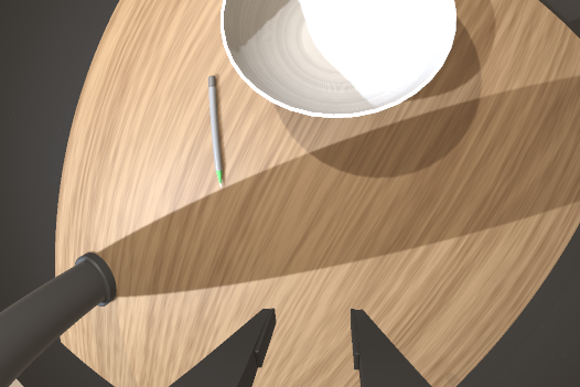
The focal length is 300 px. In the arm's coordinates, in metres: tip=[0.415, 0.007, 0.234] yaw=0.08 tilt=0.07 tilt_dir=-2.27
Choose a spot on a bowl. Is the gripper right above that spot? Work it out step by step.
Bowl: pixel (337, 30)
Spot straight below the gripper: (335, 205)
Gap right in the picture ≈ 0.004 m
Gap up in the picture ≈ 0.191 m
Picture right, in the arm's axes = (cos(yaw), sin(yaw)) = (cos(0.08), sin(0.08)) = (0.997, 0.080)
Picture up, in the arm's axes = (-sin(yaw), cos(yaw)) = (-0.080, 0.997)
Move = gap right * picture right + gap up * picture up = 0.004 * (0.997, 0.080) + 0.191 * (-0.080, 0.997) = (-0.011, 0.191) m
Goal = tip + move = (0.415, 0.007) + (-0.011, 0.191) = (0.404, 0.198) m
Distance to move = sqrt((-0.011)^2 + 0.191^2) = 0.191 m
Lined up (within 0.02 m)? 0.191 >= 0.02, so no
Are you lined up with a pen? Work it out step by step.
Pen: pixel (215, 127)
Spot straight below the gripper: (335, 205)
Gap right in the picture ≈ -0.131 m
Gap up in the picture ≈ 0.091 m
Picture right, in the arm's axes = (cos(yaw), sin(yaw)) = (cos(0.08), sin(0.08)) = (0.997, 0.080)
Picture up, in the arm's axes = (-sin(yaw), cos(yaw)) = (-0.080, 0.997)
Move = gap right * picture right + gap up * picture up = -0.131 * (0.997, 0.080) + 0.091 * (-0.080, 0.997) = (-0.138, 0.080) m
Goal = tip + move = (0.415, 0.007) + (-0.138, 0.080) = (0.277, 0.087) m
Distance to move = sqrt((-0.138)^2 + 0.080^2) = 0.160 m
Lined up (within 0.02 m)? 0.160 >= 0.02, so no
